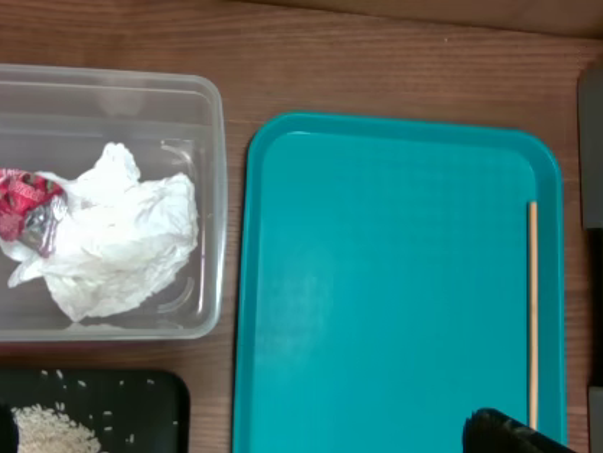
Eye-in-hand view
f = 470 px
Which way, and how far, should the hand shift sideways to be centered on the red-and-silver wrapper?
17 centimeters to the left
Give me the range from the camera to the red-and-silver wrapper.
about 36 centimeters
